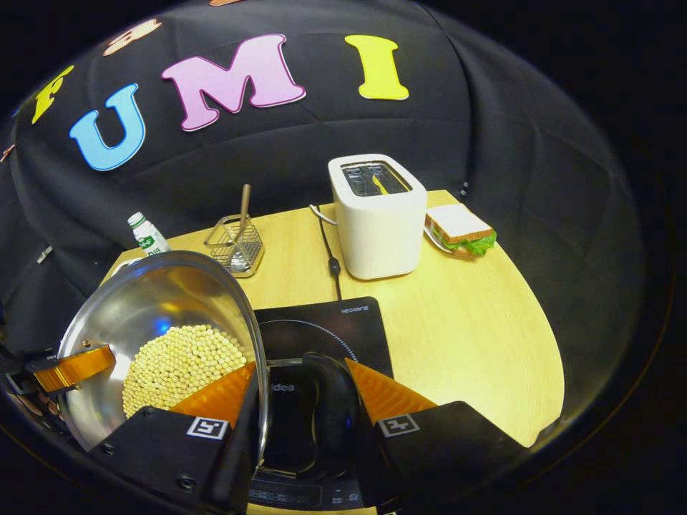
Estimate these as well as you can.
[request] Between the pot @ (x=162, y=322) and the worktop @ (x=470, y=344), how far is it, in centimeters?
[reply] 39.5
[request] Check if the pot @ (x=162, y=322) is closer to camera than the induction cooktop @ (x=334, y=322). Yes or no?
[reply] Yes.
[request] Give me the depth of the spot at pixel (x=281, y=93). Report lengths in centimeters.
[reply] 45.6
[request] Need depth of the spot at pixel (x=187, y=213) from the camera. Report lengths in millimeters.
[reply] 655
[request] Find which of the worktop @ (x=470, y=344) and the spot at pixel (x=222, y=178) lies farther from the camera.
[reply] spot at pixel (x=222, y=178)
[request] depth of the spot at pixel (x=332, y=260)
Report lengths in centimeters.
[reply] 41.5
